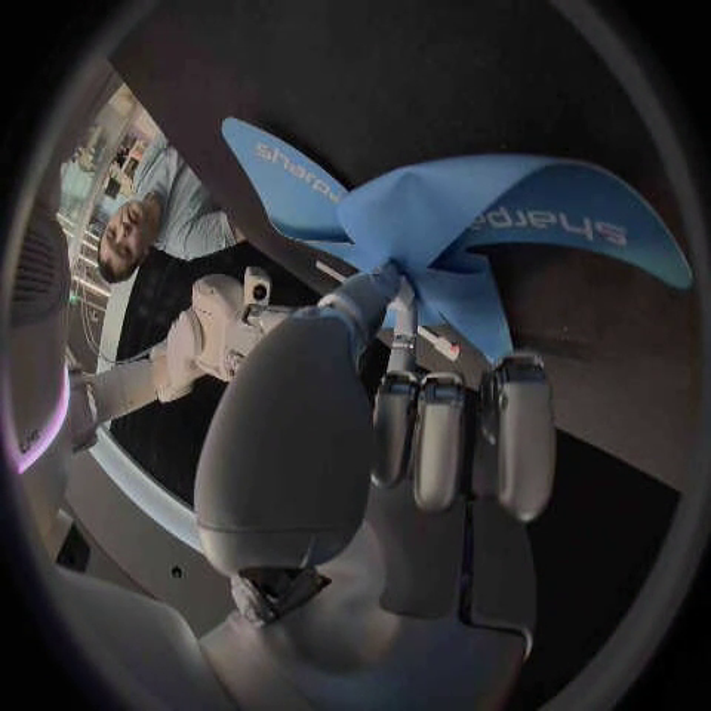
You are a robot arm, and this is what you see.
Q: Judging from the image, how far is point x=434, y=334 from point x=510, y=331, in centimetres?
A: 12.8
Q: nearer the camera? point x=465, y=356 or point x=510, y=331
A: point x=510, y=331
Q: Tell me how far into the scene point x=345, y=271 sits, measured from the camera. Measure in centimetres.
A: 25.5
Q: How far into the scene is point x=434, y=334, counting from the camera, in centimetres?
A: 24.9
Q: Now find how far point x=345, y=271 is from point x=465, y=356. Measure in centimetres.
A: 18.3
